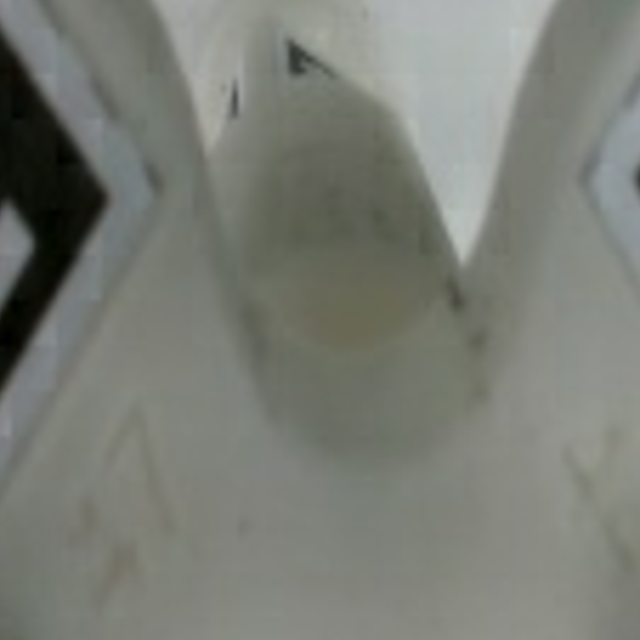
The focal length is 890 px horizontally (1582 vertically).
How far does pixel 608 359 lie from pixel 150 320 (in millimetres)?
33

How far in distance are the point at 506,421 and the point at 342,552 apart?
0.54 inches

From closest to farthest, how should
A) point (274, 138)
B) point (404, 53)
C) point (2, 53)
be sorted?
point (2, 53) < point (274, 138) < point (404, 53)

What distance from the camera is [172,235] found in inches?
2.43

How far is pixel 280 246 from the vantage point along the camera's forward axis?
100 millimetres

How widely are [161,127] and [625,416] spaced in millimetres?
36

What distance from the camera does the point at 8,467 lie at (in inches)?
2.55

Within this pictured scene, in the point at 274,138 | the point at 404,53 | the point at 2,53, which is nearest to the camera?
the point at 2,53

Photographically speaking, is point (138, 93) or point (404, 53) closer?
point (138, 93)

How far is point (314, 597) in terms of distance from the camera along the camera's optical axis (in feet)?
0.232

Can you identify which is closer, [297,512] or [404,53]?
[297,512]

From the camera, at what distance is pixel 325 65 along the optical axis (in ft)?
0.485

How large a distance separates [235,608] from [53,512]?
14 millimetres

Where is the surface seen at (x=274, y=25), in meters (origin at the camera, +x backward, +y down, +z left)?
(-0.158, -0.030, 0.008)

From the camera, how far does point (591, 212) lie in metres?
0.062

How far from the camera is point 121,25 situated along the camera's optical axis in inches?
2.33

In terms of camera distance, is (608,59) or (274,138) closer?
(608,59)

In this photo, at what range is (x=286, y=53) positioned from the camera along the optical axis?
5.75 inches

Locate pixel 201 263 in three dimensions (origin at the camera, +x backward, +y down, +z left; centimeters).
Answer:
(-6.2, -0.2, 0.8)

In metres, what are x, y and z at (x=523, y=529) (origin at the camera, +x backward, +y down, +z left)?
(-0.070, 0.009, -0.016)

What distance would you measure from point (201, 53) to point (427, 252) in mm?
91

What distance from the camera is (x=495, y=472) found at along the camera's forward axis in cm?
6.9

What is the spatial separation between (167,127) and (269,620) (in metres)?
0.024
